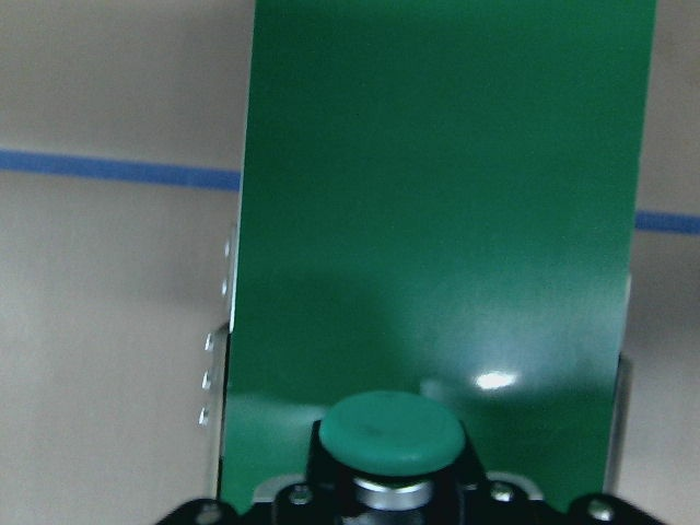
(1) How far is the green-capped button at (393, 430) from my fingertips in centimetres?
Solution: 2.0 cm.
